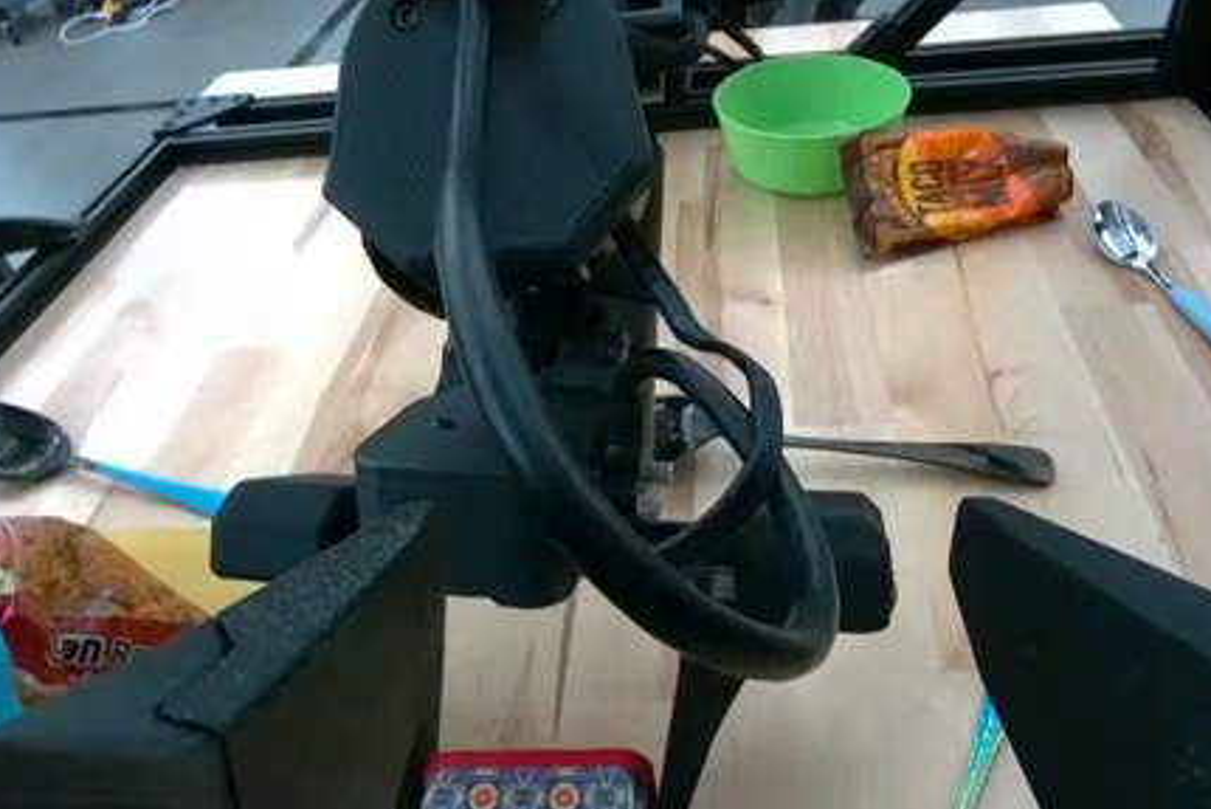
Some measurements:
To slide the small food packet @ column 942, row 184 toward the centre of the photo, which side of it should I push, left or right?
right
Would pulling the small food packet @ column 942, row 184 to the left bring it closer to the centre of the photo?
yes
